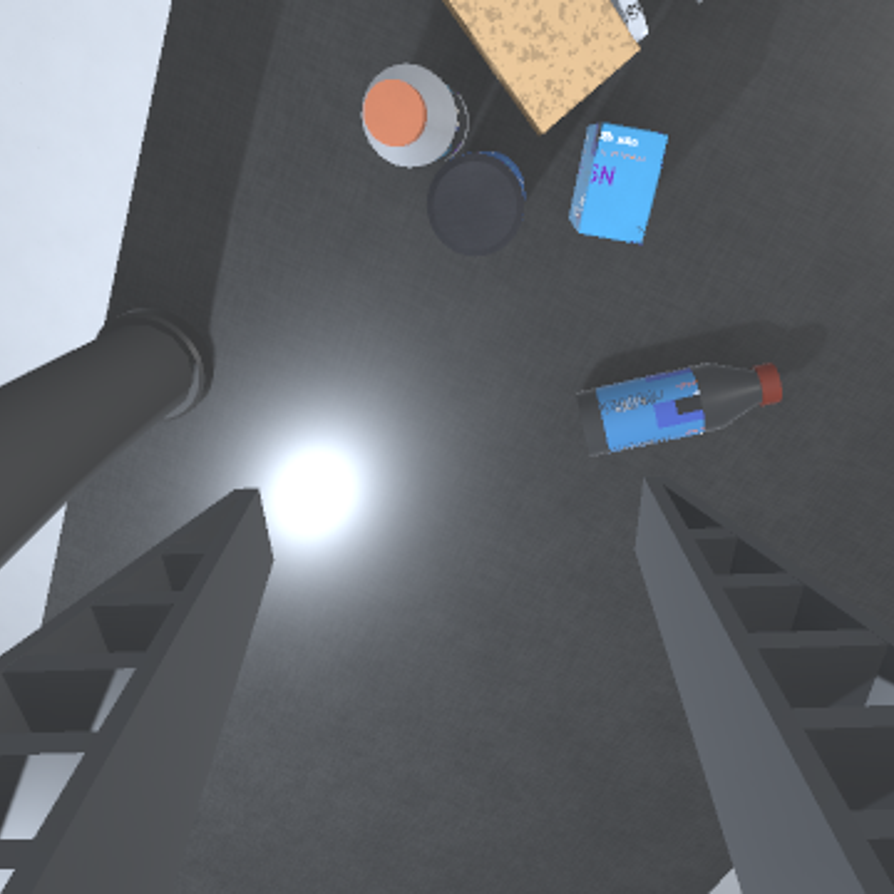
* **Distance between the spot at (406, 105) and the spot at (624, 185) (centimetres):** 14
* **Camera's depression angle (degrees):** 65
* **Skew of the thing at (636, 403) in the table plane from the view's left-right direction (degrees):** 16
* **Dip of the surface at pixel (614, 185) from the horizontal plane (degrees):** 0
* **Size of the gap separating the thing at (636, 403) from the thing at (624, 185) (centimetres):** 11
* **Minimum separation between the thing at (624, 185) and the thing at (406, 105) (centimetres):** 8
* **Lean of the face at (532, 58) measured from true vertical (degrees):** 90
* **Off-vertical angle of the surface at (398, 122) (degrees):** 90
